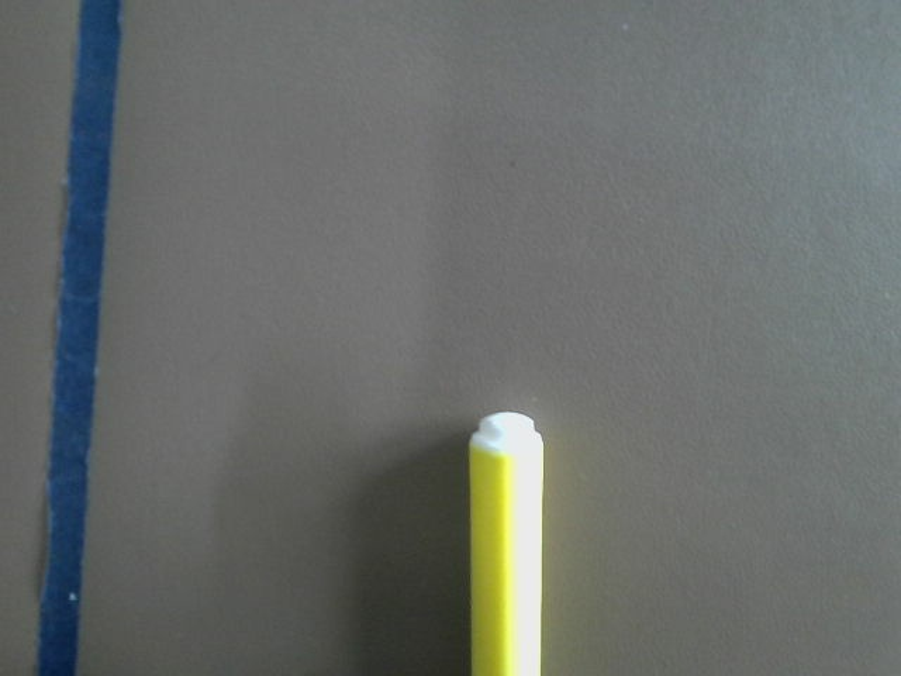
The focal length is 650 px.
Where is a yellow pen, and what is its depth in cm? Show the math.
Pixel: (504, 447)
Endpoints: (472, 544), (541, 544)
Size in the image = 541 - 472 = 69 px
Real size ≈ 1.6 cm
Depth = focal length · real size / size in the image = 650 · 1.6 / 69 = 15.1 cm
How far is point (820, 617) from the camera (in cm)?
15.3
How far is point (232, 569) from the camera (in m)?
0.157
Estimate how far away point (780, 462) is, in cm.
15.0
